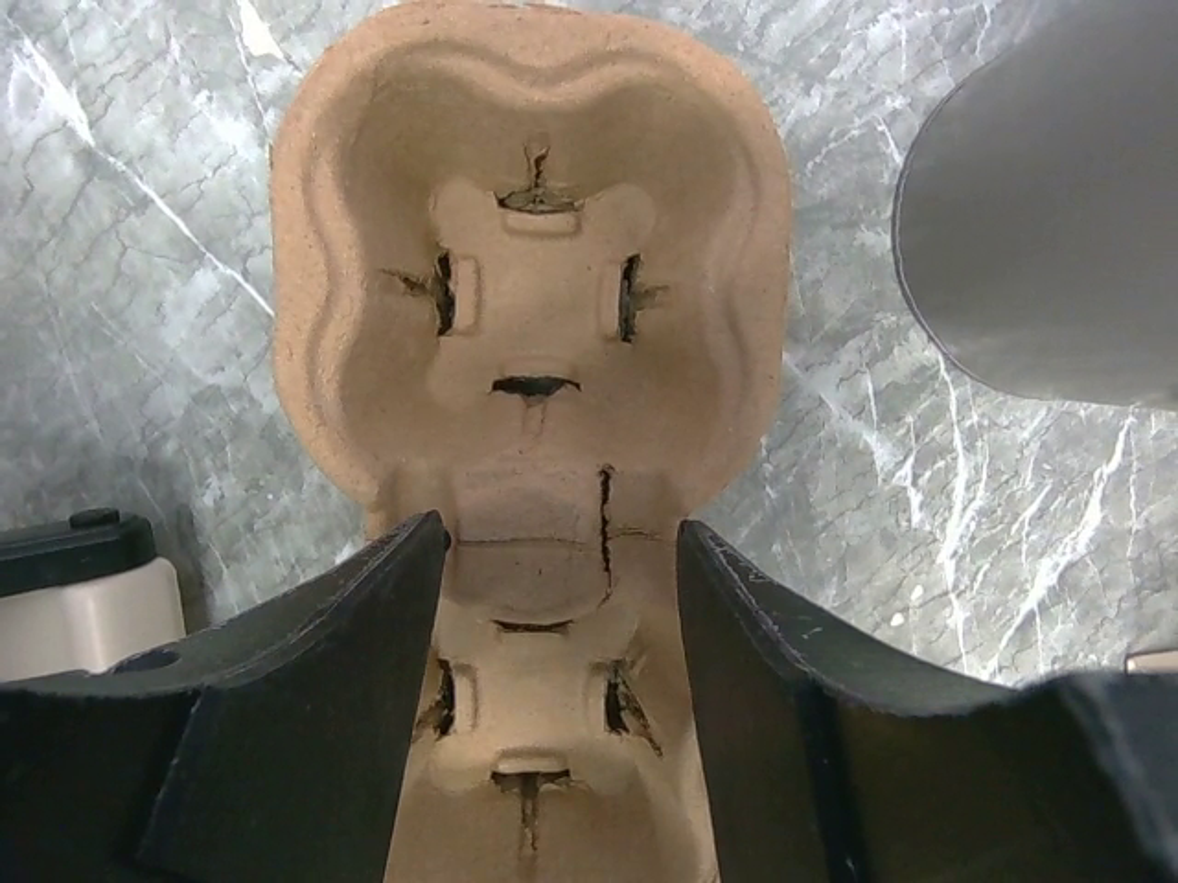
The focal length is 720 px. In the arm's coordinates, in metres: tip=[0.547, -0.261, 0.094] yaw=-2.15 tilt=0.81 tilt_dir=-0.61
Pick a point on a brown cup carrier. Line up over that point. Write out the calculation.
Brown cup carrier: at (534, 197)
Going straight down, the gripper lands at: (558, 527)
Error right in the image: about -0.007 m
Error up in the image: about 0.078 m
Image right, in the arm's axes = (cos(yaw), sin(yaw)) = (cos(-2.15), sin(-2.15)) = (-0.547, -0.837)
Image up, in the arm's axes = (-sin(yaw), cos(yaw)) = (0.837, -0.547)
Move = error right * image right + error up * image up = -0.007 * (-0.547, -0.837) + 0.078 * (0.837, -0.547) = (0.069, -0.037) m
Goal = tip + move = (0.547, -0.261) + (0.069, -0.037) = (0.616, -0.298) m
Length of the move = sqrt(0.069^2 + (-0.037)^2) = 0.078 m
Lined up to begin with (within 0.02 m)? 0.078 >= 0.02, so no
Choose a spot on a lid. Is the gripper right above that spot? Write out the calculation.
Lid: at (100, 543)
Going straight down, the gripper lands at: (558, 527)
Error right in the image: about -0.122 m
Error up in the image: about -0.011 m
Image right, in the arm's axes = (cos(yaw), sin(yaw)) = (cos(-2.15), sin(-2.15)) = (-0.547, -0.837)
Image up, in the arm's axes = (-sin(yaw), cos(yaw)) = (0.837, -0.547)
Move = error right * image right + error up * image up = -0.122 * (-0.547, -0.837) + (-0.011) * (0.837, -0.547) = (0.058, 0.108) m
Goal = tip + move = (0.547, -0.261) + (0.058, 0.108) = (0.605, -0.153) m
Length of the move = sqrt(0.058^2 + 0.108^2) = 0.123 m
Lined up (within 0.02 m)? 0.123 >= 0.02, so no
